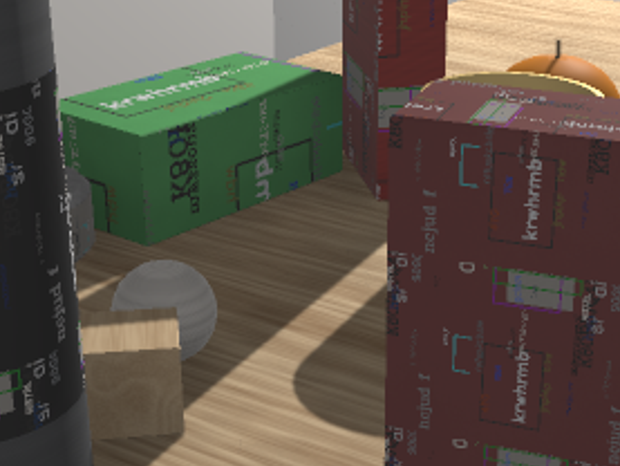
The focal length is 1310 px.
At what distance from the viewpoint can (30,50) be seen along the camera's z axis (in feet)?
1.277

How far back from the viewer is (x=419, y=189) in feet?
1.051

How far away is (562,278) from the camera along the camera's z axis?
31.4 centimetres

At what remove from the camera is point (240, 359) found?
552 millimetres

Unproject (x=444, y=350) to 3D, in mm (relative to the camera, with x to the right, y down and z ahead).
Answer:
(34, 30, 333)

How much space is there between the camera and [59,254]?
0.417 meters

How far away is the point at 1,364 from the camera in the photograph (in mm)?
408

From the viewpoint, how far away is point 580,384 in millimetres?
322

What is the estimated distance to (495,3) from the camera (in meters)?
1.204

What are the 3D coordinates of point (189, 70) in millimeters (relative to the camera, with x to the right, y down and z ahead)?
(-67, -91, 758)

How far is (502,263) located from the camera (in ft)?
1.045
